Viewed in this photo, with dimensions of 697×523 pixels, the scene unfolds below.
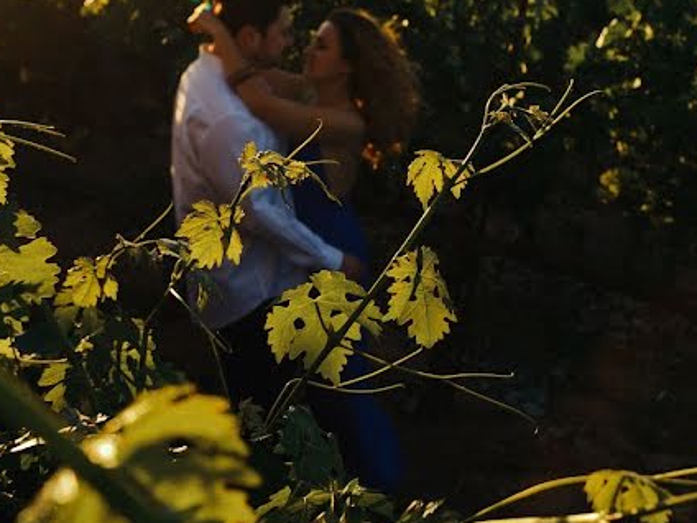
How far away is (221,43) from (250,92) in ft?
0.80

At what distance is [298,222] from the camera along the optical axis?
368 centimetres

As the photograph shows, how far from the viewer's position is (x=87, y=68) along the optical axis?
10.5 meters

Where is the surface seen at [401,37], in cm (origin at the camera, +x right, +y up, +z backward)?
(40, 166, -744)

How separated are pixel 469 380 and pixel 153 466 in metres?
5.66

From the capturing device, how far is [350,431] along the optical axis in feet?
13.0

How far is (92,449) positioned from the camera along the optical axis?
0.56 m

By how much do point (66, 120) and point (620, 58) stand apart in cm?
583

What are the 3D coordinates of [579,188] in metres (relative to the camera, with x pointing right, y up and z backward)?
(1.74, 0.55, -7.47)

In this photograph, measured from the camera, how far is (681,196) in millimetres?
6690

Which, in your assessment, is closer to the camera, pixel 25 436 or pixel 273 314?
pixel 25 436

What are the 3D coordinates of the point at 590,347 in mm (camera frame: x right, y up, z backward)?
(1646, -588, -6716)

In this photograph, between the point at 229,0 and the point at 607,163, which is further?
the point at 607,163

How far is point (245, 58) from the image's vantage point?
448 cm

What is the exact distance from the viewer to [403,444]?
18.5 ft

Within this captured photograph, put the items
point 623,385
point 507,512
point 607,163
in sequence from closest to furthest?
point 507,512 → point 623,385 → point 607,163

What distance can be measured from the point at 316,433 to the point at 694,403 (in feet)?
16.9

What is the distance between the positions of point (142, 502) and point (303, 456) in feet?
2.89

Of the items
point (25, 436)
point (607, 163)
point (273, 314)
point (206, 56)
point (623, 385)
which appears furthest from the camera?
point (607, 163)

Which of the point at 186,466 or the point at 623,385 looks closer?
the point at 186,466

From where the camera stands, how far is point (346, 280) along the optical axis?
1.37m

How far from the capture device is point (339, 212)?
4286 mm

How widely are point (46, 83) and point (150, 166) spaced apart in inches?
87.1
